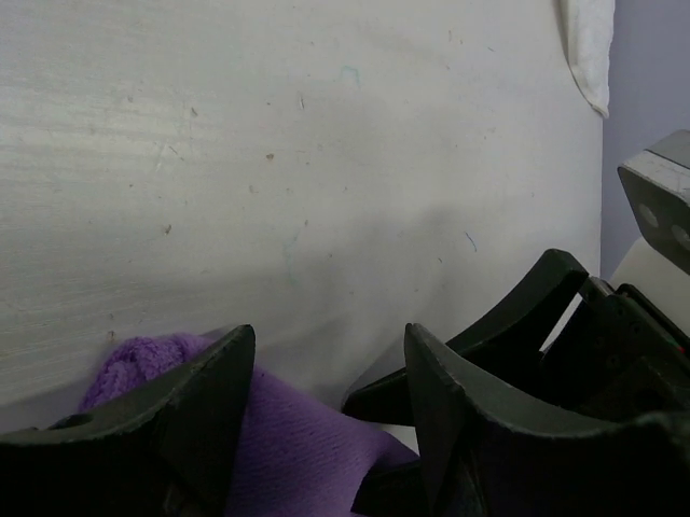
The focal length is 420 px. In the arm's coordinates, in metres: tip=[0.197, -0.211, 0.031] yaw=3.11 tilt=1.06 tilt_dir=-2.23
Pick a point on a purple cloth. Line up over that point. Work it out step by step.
Purple cloth: pixel (305, 457)
Going straight down, the gripper lands at: (277, 319)
Error right in the image: about -0.012 m (as if seen from straight overhead; perspective puts the point's pixel right of the landing spot)
Error up in the image: about -0.040 m
Image right, in the arm's axes = (cos(yaw), sin(yaw)) = (cos(3.11), sin(3.11)) = (-1.000, 0.032)
Image up, in the arm's axes = (-sin(yaw), cos(yaw)) = (-0.032, -1.000)
Move = error right * image right + error up * image up = -0.012 * (-1.000, 0.032) + (-0.040) * (-0.032, -1.000) = (0.013, 0.040) m
Target = tip + move = (0.197, -0.211) + (0.013, 0.040) = (0.210, -0.171) m
Distance to move = sqrt(0.013^2 + 0.040^2) = 0.042 m
Already lined up (within 0.02 m)? 0.042 >= 0.02, so no
